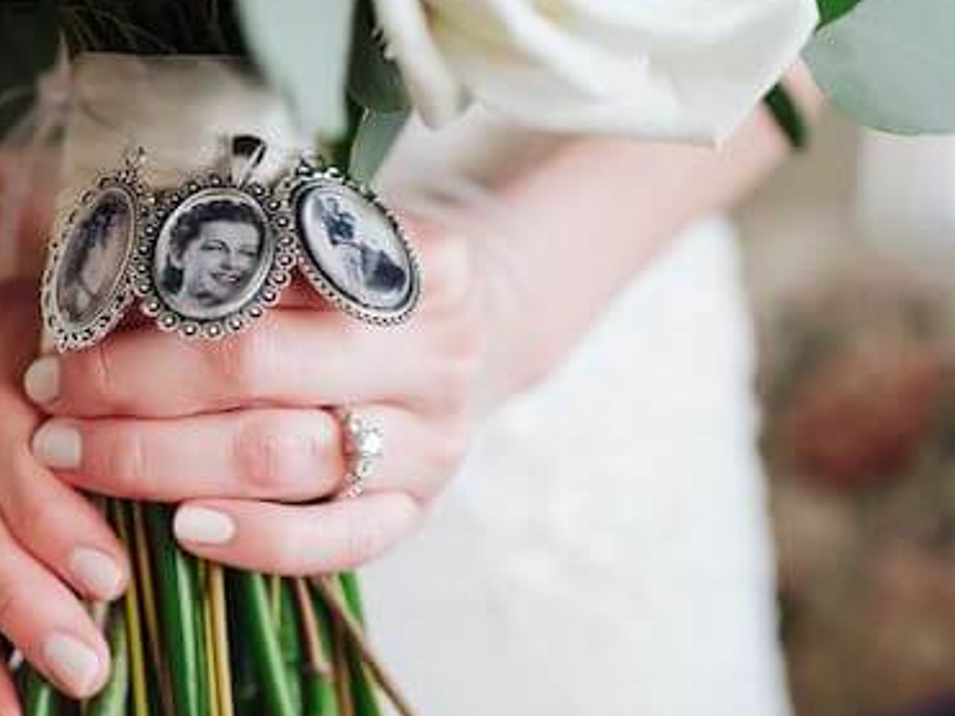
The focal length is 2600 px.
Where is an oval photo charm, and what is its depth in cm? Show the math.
Pixel: (93, 263)
Edge pixels: (65, 348), (122, 173)
Span in pixels = sqrt((122 - 65)^2 + (348 - 173)^2) = 184 px
Actual span: about 3.7 cm
Distance from the camera = focal length * actual span / span in pixels = 2600 * 3.7 / 184 = 52.3 cm
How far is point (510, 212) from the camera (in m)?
0.632
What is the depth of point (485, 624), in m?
0.661
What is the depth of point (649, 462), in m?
0.701
